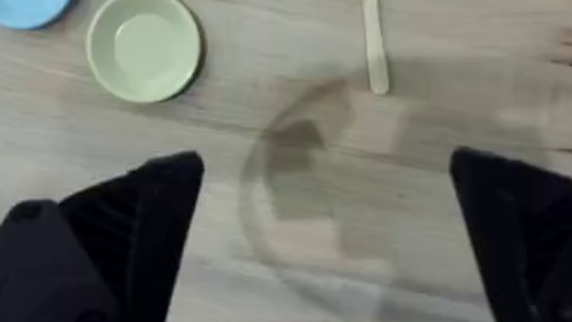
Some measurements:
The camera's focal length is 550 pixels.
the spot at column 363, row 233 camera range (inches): 15.7
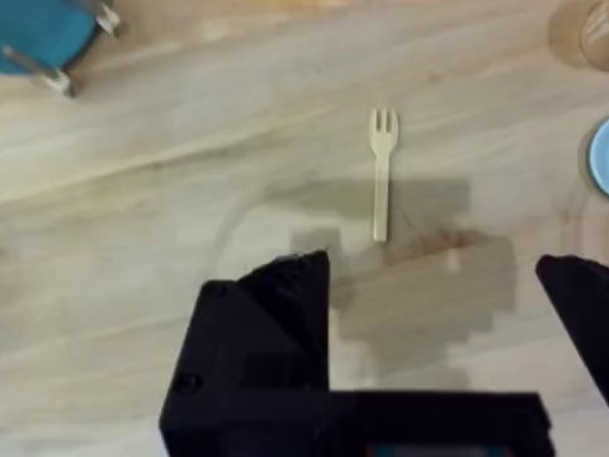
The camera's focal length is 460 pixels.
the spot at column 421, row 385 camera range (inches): 15.4
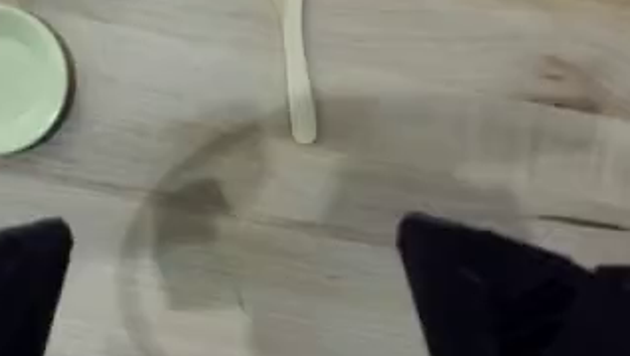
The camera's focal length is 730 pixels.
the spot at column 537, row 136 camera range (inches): 15.9
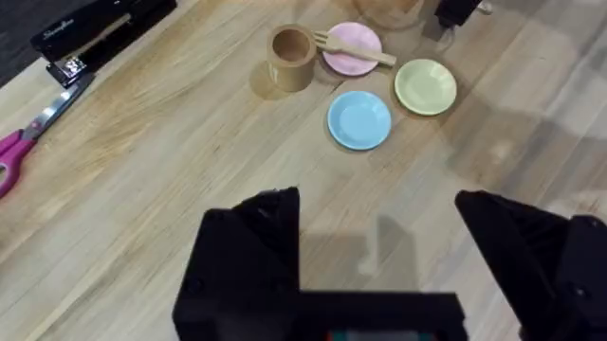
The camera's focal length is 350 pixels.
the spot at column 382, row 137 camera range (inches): 16.6
